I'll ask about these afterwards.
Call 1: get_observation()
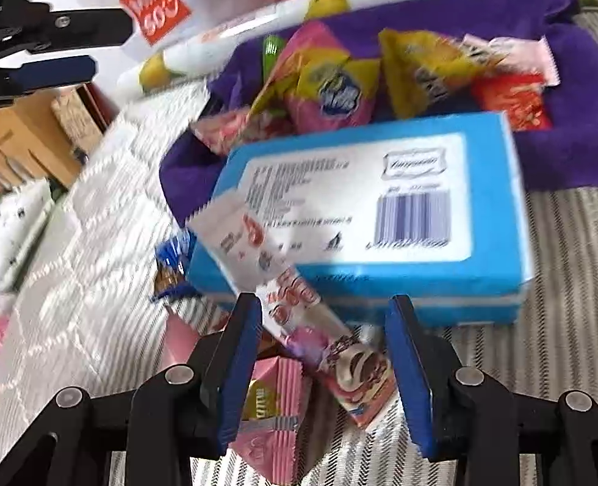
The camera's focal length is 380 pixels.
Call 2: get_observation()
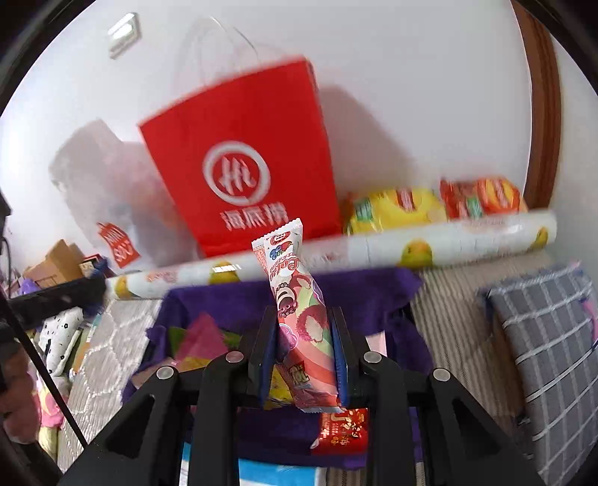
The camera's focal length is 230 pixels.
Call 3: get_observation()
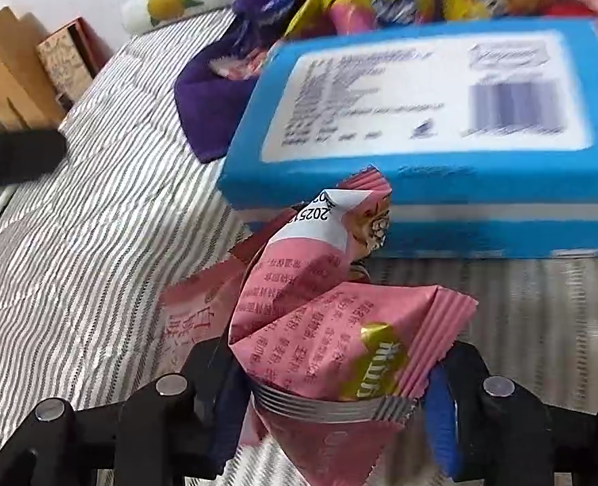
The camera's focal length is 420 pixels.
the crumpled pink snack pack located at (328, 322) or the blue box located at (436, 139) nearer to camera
crumpled pink snack pack
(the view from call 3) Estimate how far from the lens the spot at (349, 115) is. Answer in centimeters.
14.3
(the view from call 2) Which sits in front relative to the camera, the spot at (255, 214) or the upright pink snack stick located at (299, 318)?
upright pink snack stick located at (299, 318)
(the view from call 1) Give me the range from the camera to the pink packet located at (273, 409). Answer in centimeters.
14.1
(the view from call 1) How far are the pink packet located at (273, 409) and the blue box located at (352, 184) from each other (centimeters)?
10.2
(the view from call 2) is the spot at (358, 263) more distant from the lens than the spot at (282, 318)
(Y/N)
Y
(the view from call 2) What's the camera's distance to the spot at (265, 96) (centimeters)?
19.5
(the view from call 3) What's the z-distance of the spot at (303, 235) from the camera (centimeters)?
10.3
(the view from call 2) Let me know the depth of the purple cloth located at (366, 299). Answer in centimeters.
24.8
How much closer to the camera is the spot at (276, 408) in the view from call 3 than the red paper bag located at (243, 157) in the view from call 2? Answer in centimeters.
15.1
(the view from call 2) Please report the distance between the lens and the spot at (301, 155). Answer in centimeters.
23.9
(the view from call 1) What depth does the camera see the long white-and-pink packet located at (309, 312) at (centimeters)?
14.1
